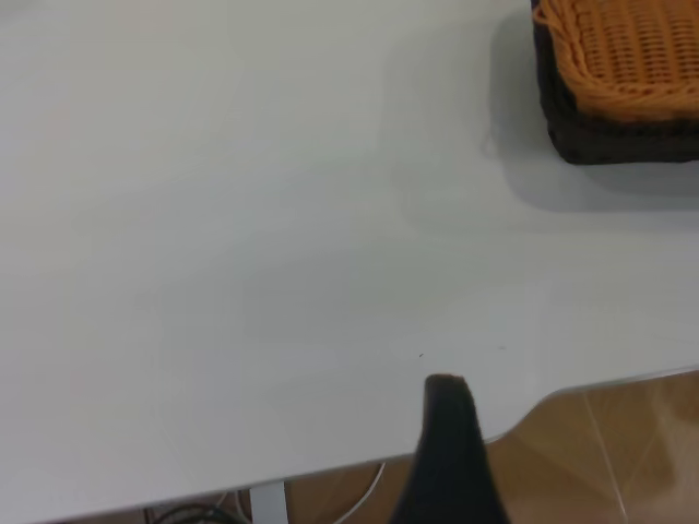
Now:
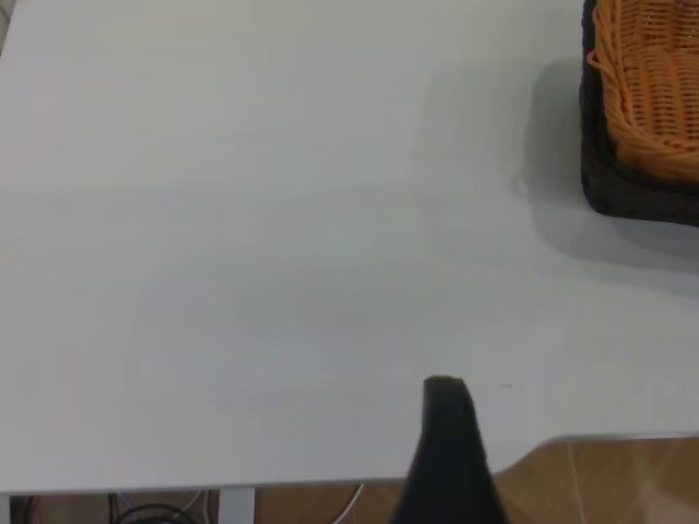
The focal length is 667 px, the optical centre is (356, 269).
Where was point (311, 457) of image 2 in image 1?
[324, 447]
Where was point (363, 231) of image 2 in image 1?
[341, 218]
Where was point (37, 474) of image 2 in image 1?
[62, 503]
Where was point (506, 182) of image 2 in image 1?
[475, 147]
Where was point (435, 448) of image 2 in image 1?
on the gripper
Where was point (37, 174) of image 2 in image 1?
[13, 210]
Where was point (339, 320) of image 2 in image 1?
[331, 309]
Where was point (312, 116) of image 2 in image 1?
[275, 110]
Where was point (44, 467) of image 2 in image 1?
[67, 496]
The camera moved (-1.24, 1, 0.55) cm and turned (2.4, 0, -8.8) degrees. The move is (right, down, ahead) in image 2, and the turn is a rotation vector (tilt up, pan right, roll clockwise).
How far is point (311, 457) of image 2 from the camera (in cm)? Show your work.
Same point in image 1: (324, 447)
Lens distortion: small
Corrected for the turn = (324, 447) rotated by (-2.4, 0, 8.8) degrees = (294, 470)
Parallax in x = 294 - 311 = -17 px
Pixels from centre = 294 - 356 = -62 px
Depth = (focal length × move right - pixels from centre × move ahead) / parallax = (667 × (-1.24) - (-62) × 0.55) / (-17) = (-827.08 - (-34.1)) / (-17) = -792.98 / (-17) = 46.6 cm
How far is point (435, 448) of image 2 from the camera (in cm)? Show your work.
Same point in image 1: it moves with the camera, so can't triangulate
Depth ≈ 9.8 cm
